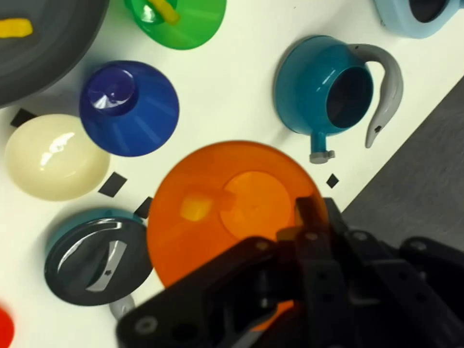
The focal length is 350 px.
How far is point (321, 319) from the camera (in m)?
0.08
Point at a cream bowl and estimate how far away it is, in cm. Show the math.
Location: (57, 157)
Edges: (23, 124), (84, 194)
Span in pixels = √((84 - 23)² + (194 - 124)²) = 93 px
Actual span ≈ 8.2 cm
Depth = focal length × actual span / span in pixels = 350 × 8.2 / 93 = 30.9 cm
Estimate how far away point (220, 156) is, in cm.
16.9
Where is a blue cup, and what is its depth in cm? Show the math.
Location: (130, 108)
Edges: (121, 155), (136, 61)
Span in pixels = √((136 - 121)² + (155 - 61)²) = 95 px
Actual span ≈ 7.9 cm
Depth = focal length × actual span / span in pixels = 350 × 7.9 / 95 = 29.1 cm
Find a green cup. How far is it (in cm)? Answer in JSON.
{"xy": [178, 33], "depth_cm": 28.2}
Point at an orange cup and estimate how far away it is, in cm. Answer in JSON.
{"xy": [255, 203], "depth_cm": 18.0}
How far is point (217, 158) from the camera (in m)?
0.17
